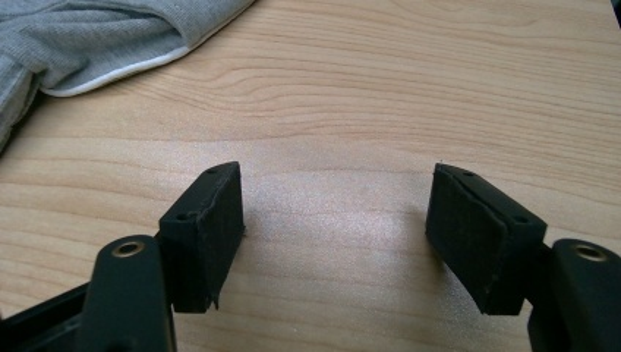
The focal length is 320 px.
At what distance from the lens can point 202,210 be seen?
0.218 feet

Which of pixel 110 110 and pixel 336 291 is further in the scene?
pixel 110 110

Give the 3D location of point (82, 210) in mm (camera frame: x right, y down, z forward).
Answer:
(-77, 12, 108)

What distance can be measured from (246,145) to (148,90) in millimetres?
53

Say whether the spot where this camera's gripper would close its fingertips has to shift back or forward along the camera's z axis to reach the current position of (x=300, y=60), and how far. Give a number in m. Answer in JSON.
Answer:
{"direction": "forward", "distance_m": 0.031}

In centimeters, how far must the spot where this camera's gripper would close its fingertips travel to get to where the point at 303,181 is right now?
1.2

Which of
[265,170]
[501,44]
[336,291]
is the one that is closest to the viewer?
[336,291]

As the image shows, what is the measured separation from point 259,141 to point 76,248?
0.228 ft

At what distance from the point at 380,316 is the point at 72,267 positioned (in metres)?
0.095

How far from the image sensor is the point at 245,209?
0.108 m

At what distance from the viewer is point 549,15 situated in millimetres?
160

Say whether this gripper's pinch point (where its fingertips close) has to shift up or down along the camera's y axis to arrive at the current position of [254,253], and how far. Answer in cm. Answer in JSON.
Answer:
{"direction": "down", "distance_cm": 1.8}

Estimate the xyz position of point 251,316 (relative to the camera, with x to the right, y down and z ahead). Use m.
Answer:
(-0.017, 0.040, 0.092)

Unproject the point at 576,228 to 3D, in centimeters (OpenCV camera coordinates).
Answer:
(8.8, 1.7, 10.5)

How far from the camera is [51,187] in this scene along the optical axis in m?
0.112

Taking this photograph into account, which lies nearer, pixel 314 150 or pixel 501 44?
pixel 314 150

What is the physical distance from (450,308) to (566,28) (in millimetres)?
153

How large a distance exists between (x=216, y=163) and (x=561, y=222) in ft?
0.397

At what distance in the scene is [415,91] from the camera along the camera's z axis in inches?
5.29

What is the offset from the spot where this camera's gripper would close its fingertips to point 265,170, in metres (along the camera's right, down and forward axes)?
(-0.025, -0.008, 0.003)

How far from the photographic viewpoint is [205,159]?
0.386 feet

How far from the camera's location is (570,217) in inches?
4.21

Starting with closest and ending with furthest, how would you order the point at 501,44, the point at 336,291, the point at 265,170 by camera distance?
1. the point at 336,291
2. the point at 265,170
3. the point at 501,44

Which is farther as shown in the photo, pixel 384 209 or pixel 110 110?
pixel 110 110

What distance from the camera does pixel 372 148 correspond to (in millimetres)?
120

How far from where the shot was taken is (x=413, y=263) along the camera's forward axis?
9.9cm

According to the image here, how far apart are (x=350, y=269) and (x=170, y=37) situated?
0.123m
